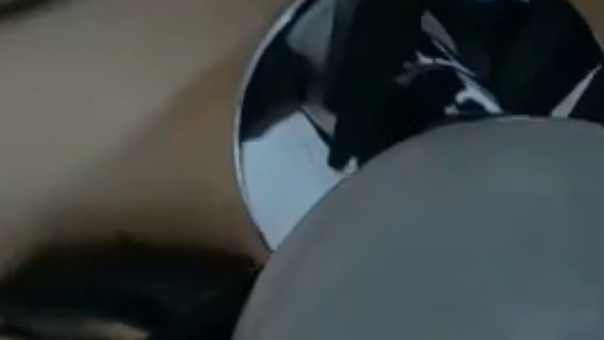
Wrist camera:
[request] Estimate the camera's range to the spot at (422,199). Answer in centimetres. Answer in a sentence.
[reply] The depth of the spot at (422,199) is 6.9 centimetres.
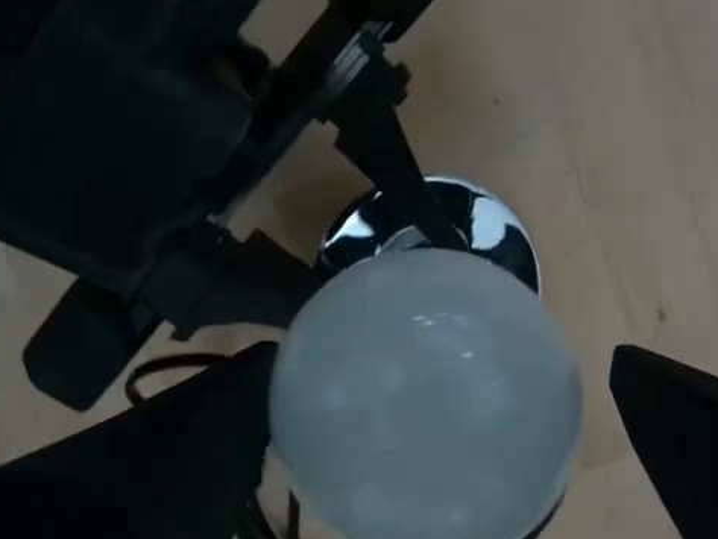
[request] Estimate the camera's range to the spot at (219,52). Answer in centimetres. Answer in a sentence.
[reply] The depth of the spot at (219,52) is 9.8 centimetres.
